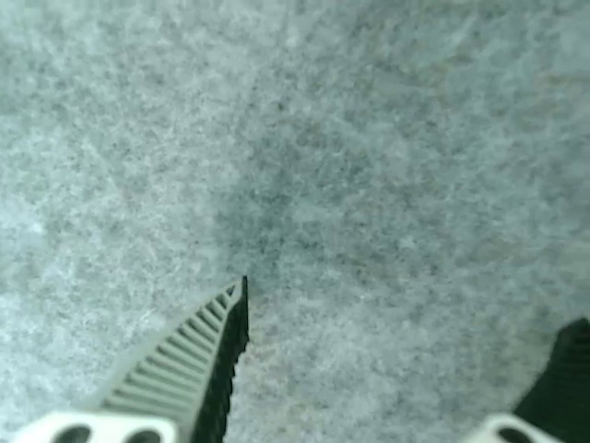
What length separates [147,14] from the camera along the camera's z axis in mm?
106

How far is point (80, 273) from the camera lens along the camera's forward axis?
128 millimetres

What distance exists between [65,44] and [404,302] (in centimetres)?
11.9

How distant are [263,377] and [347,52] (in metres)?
0.10

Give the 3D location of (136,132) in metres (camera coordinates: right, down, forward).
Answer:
(-0.041, -0.023, 0.115)

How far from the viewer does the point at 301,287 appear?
12.8 centimetres

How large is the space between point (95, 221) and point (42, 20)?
0.178 feet

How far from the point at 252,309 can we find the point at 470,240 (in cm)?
6.8

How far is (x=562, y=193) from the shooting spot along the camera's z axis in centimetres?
11.7

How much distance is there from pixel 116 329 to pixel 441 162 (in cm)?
11.1

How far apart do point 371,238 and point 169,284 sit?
0.06 metres

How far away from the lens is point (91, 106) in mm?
113

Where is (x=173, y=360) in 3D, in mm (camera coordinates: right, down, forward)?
(-24, 30, 89)

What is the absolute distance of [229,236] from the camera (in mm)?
124

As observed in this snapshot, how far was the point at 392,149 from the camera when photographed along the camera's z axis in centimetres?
11.5

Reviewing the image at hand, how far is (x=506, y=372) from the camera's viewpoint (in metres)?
0.14

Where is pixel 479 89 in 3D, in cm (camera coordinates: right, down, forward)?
(5.0, -3.4, 10.9)

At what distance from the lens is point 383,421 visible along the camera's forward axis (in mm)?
146
